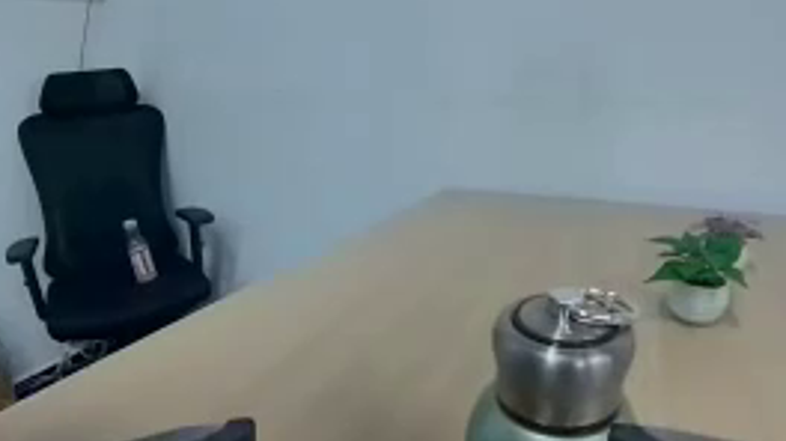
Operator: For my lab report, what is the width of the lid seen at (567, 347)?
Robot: The real-world width of the lid seen at (567, 347) is close to 4.8 centimetres.
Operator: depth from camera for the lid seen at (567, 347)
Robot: From where the picture was taken, the lid seen at (567, 347) is about 15.0 centimetres away.
